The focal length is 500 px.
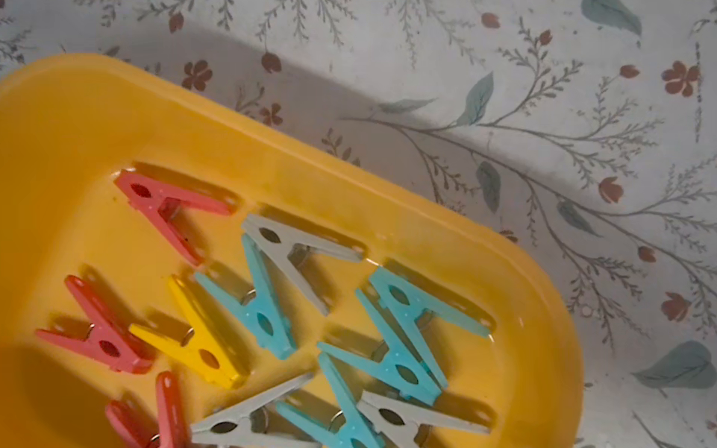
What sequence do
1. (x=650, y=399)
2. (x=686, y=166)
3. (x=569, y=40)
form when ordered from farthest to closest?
(x=569, y=40)
(x=686, y=166)
(x=650, y=399)

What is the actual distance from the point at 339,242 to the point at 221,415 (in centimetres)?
8.9

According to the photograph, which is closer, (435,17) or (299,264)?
(299,264)

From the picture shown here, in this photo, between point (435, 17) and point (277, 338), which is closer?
point (277, 338)

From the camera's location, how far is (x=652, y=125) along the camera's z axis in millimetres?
232

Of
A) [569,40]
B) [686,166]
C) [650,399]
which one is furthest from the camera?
[569,40]

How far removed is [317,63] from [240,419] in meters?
0.167

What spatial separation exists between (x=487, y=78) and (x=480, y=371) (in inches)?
5.20

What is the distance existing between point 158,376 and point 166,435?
0.024 metres

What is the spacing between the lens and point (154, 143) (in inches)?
9.89

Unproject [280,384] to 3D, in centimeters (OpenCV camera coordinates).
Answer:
(-3.3, 6.6, 21.5)

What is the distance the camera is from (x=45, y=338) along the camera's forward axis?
0.239 meters

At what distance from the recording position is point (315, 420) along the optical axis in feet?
0.710

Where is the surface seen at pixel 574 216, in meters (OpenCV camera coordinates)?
(0.101, -0.003, 0.228)

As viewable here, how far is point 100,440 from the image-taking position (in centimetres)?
22.9

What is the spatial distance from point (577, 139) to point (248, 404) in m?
0.189

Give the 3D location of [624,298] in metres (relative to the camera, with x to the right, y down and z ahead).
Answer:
(0.119, 0.031, 0.215)

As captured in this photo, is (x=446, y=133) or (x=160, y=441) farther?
(x=446, y=133)

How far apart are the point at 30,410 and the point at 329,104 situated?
19.7 cm

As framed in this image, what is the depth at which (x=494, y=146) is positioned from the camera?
0.794ft

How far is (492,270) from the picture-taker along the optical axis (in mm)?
180

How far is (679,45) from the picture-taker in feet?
0.788

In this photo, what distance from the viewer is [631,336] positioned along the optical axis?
21.0 cm
